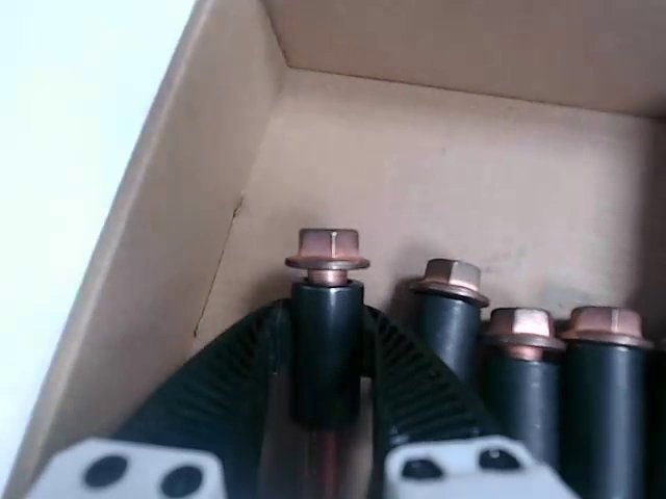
breadth of the black sleeve at (325,359)	2 centimeters
est. length of the black sleeve at (325,359)	4 centimeters
farthest of the cardboard box at (208,218) and the black sleeve at (325,359)	the cardboard box
